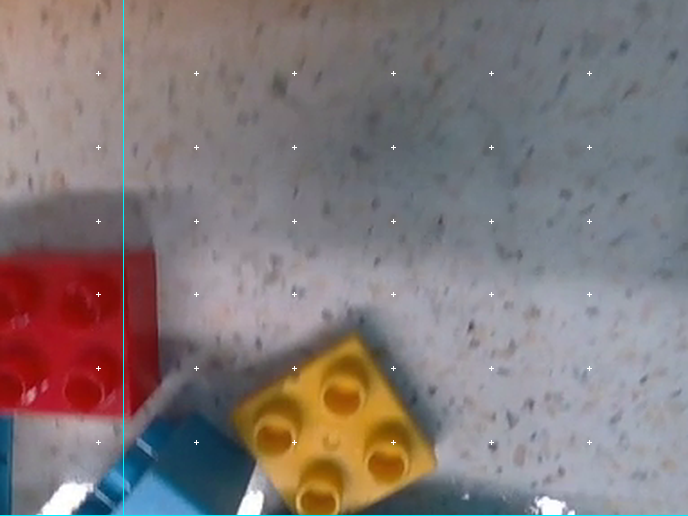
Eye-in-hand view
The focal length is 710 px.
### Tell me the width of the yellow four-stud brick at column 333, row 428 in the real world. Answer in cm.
~3.2 cm

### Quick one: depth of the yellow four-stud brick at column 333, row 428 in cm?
~14.3 cm

